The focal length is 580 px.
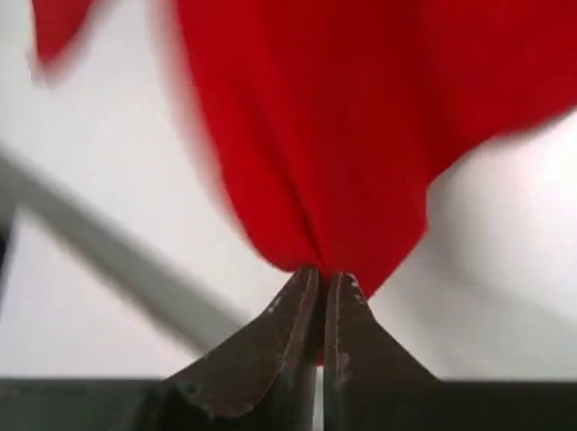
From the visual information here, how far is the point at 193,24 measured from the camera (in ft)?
0.749

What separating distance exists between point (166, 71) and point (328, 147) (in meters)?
0.183

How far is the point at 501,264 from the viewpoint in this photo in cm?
21.7

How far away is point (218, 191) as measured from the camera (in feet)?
1.047

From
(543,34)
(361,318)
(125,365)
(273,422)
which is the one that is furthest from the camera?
(125,365)

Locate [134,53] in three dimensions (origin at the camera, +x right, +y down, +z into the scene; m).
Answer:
(-0.095, -0.101, 0.370)

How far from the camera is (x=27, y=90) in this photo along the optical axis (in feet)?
1.490

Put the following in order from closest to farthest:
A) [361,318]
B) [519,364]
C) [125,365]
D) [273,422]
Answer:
[273,422]
[361,318]
[519,364]
[125,365]

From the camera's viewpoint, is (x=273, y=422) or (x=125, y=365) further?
(x=125, y=365)

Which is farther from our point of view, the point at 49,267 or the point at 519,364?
the point at 49,267

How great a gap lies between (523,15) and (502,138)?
4.8cm

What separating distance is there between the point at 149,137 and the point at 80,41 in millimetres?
105

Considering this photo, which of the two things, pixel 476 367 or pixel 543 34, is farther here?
pixel 476 367

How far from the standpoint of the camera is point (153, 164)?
35.6 cm

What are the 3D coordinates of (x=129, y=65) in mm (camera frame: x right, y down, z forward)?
(-98, -94, 373)

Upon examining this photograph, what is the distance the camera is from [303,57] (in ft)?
0.674

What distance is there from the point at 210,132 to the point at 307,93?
0.048m

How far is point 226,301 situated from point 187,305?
0.033m

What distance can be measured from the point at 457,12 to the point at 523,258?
94mm

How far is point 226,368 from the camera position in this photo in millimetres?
86

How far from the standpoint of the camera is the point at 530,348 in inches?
8.23

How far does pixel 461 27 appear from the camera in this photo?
0.647ft

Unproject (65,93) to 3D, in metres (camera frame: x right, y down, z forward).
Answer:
(-0.155, -0.086, 0.420)
